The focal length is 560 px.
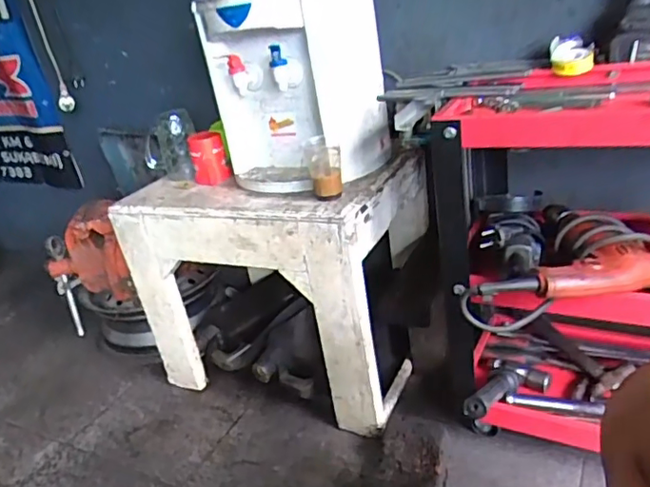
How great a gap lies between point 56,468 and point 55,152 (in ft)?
3.244

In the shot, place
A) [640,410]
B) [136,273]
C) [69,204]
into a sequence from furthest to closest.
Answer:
1. [69,204]
2. [136,273]
3. [640,410]

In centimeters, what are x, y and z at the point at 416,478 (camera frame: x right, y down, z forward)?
(13.7, 35.5, 85.6)

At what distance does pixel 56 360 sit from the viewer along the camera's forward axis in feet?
4.427

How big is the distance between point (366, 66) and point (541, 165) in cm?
46.3

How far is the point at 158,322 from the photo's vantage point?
3.698 ft

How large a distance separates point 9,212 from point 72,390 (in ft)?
3.280

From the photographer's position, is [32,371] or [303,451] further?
[32,371]

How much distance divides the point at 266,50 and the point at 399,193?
33.5 cm

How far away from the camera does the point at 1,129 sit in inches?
70.82

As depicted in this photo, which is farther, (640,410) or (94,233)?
(94,233)

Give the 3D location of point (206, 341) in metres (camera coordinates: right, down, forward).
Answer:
(-0.252, 0.210, 1.198)

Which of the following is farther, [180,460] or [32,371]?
[32,371]

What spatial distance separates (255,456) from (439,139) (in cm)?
63.7

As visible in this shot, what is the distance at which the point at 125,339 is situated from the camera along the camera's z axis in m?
1.298

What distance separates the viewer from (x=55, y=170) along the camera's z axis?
5.729 feet

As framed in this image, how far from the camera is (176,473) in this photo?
3.239 ft

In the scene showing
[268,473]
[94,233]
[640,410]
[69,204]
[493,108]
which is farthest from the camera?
[69,204]

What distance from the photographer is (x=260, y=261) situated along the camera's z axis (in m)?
0.928

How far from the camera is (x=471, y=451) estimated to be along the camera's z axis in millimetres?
933

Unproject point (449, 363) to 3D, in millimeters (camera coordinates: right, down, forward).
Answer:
(240, 232, 1096)

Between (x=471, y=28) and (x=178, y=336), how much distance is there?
31.16 inches

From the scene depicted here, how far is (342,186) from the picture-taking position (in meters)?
0.886
